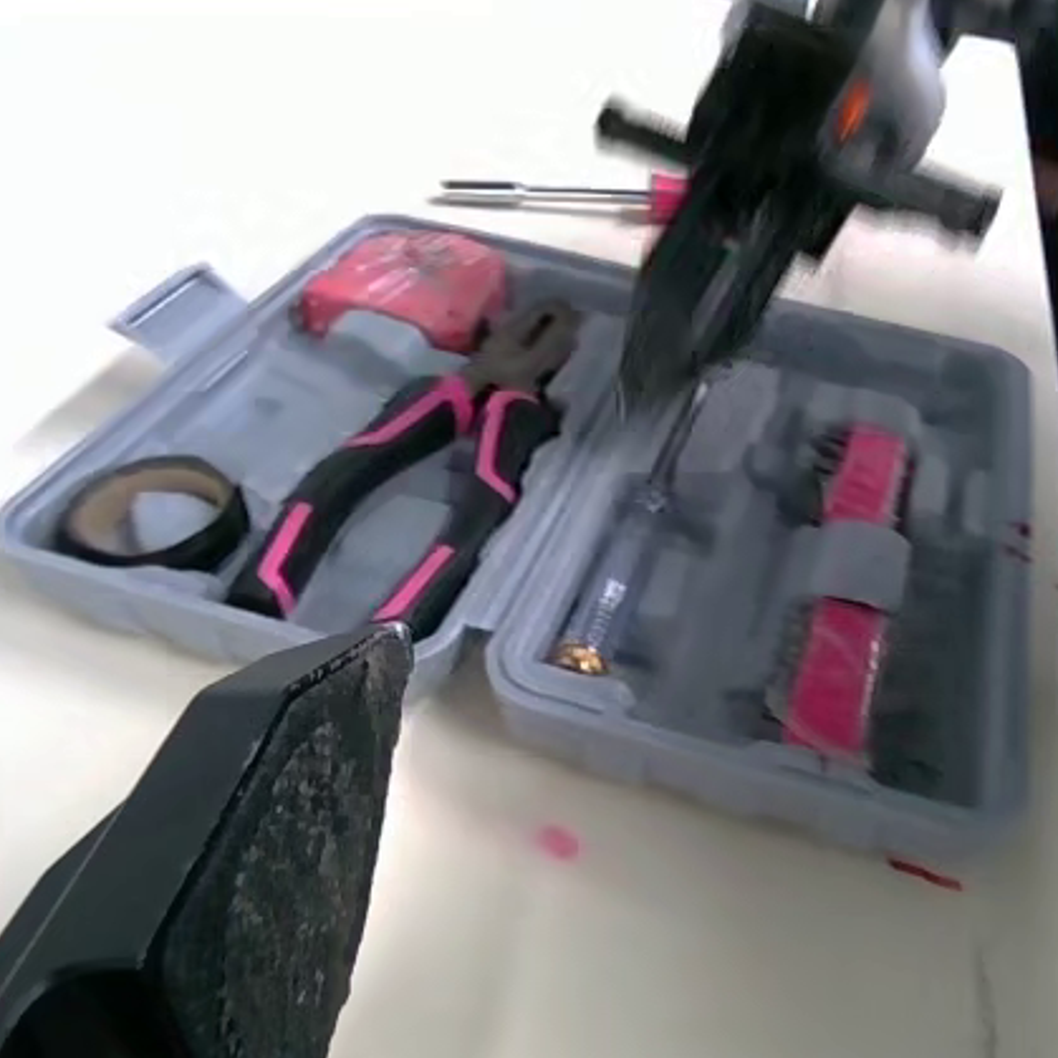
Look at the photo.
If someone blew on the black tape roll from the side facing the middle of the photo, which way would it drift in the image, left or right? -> left
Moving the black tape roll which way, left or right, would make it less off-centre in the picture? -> right
